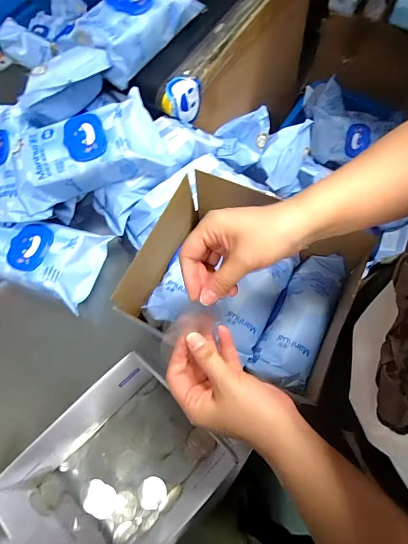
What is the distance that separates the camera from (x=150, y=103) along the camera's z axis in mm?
653

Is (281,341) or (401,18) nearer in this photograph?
(281,341)

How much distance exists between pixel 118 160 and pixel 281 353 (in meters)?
0.378

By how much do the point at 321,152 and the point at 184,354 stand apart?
30.69 inches

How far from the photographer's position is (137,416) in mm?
532

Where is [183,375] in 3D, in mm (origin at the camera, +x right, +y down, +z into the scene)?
(-18, 96, 328)

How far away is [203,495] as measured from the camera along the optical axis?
1.400 ft

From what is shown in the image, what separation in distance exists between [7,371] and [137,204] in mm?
335

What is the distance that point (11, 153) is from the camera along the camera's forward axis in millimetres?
570

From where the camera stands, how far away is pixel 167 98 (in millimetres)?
628

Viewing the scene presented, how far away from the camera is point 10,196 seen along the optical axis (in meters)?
0.572

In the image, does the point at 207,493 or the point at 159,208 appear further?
the point at 159,208

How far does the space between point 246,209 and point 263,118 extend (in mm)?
395

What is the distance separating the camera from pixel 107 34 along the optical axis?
0.562 meters

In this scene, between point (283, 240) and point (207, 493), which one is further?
point (207, 493)

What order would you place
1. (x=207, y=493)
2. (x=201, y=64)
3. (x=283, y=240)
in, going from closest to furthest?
(x=283, y=240) → (x=207, y=493) → (x=201, y=64)

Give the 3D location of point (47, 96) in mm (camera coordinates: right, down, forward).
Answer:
(-246, -276, 560)

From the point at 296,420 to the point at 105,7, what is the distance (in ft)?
2.199

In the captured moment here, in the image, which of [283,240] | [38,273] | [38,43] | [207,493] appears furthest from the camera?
[38,43]

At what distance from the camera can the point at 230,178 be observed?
61.1 cm

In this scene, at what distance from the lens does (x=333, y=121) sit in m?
0.902

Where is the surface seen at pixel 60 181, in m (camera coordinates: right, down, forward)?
(-0.225, -0.142, 0.558)

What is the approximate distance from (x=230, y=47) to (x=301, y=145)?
0.227m
